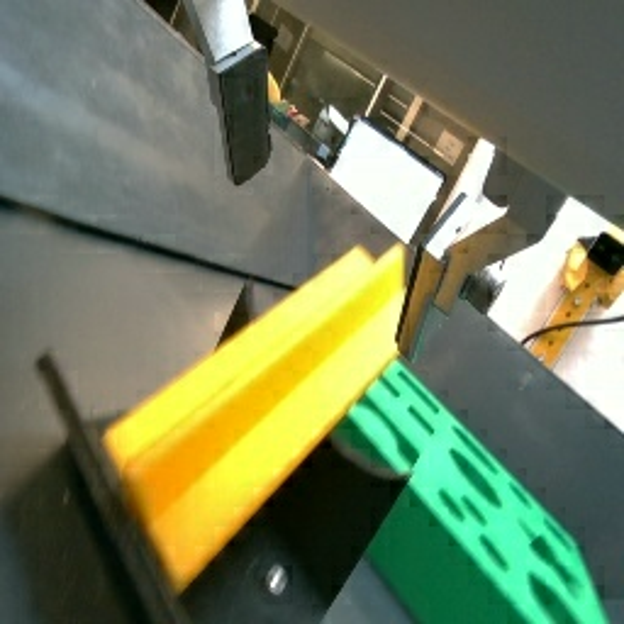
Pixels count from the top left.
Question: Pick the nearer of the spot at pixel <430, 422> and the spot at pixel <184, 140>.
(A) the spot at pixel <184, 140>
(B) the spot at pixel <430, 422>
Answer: (B)

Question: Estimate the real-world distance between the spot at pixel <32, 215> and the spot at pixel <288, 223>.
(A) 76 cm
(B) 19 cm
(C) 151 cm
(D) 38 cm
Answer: (D)

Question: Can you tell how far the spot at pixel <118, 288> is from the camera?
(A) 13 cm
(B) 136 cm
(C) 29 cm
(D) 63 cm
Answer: (C)

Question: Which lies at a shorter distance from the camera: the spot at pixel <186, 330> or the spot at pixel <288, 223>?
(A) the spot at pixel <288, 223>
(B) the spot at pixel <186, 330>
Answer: (B)

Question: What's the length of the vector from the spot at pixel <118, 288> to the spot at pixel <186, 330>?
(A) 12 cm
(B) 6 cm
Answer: (B)

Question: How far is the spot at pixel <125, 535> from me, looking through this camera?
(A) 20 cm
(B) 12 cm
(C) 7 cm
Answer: (B)

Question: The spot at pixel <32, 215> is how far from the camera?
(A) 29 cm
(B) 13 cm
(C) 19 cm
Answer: (A)

